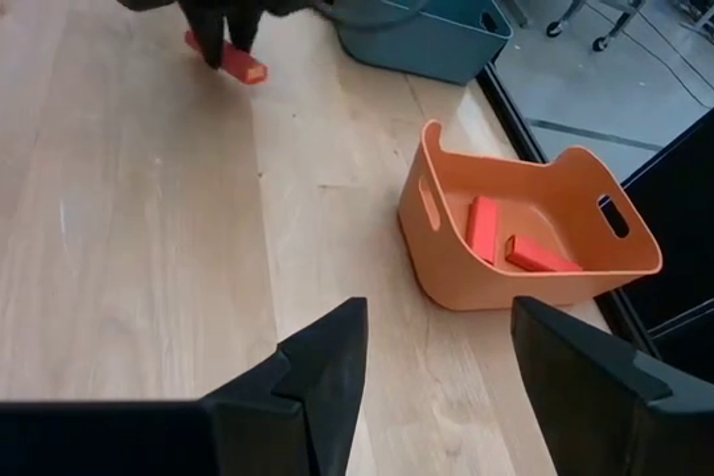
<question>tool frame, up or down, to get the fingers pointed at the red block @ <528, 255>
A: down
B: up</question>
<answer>A</answer>
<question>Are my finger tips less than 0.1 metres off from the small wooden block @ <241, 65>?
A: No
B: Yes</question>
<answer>A</answer>
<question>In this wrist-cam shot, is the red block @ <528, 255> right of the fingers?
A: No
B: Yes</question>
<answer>B</answer>
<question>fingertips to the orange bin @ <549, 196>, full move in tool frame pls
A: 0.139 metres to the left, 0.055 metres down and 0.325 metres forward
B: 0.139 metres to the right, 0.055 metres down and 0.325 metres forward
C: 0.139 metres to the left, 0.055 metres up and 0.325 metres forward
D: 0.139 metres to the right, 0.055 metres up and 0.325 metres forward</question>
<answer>B</answer>
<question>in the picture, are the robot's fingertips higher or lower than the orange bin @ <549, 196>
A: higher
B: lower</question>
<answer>B</answer>
